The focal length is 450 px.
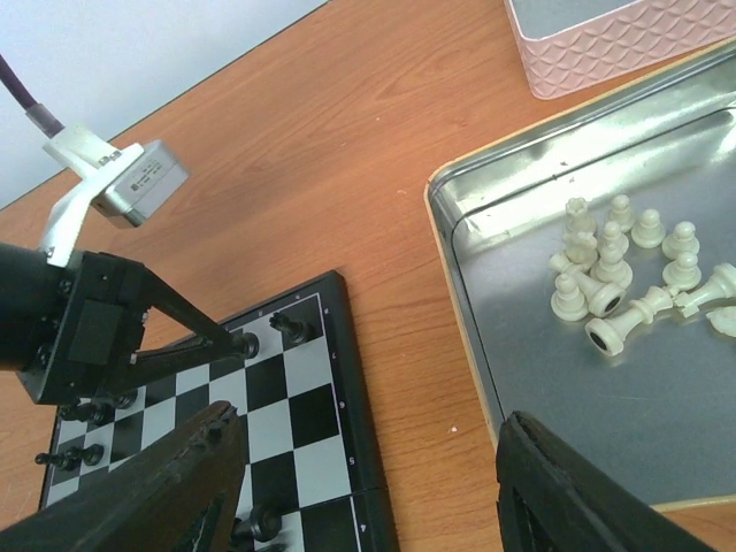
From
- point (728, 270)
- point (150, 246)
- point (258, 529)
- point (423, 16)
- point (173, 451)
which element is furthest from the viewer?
point (150, 246)

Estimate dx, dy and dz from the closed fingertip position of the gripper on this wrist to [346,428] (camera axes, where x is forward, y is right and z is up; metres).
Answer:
(0.159, -0.013, -0.055)

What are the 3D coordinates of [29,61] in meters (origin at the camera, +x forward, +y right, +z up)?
(0.542, -0.411, 0.258)

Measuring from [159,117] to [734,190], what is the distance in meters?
0.587

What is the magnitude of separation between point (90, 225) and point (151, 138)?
0.129 m

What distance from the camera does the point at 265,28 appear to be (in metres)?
0.555

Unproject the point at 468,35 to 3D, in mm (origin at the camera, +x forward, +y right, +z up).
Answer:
(375, 85, 201)

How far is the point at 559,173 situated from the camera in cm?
27.2

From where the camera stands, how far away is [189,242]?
16.73 inches

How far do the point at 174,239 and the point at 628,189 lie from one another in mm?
384

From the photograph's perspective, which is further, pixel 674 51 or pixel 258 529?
pixel 674 51

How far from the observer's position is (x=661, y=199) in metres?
0.245

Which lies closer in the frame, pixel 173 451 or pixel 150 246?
pixel 173 451

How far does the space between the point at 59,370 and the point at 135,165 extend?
0.329ft

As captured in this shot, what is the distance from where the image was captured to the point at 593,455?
0.683 feet

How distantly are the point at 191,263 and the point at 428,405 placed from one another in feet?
0.858

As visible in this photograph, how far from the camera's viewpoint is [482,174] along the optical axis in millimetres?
262

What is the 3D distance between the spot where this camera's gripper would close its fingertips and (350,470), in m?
0.166

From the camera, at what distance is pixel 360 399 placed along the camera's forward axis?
262 millimetres

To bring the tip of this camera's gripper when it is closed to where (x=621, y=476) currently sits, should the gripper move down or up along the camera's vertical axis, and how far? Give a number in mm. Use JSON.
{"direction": "down", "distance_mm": 59}

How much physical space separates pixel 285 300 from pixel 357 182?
11.2 cm

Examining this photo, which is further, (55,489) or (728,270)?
(55,489)

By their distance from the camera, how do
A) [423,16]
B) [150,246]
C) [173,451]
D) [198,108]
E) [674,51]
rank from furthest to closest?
[198,108] → [150,246] → [423,16] → [674,51] → [173,451]

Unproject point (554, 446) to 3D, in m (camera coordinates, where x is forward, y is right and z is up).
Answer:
(0.074, 0.031, -0.028)

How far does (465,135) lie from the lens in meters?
0.331

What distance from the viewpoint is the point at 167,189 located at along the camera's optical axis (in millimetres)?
230

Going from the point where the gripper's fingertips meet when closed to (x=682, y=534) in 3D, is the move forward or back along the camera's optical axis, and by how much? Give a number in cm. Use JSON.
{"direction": "back", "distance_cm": 4.3}
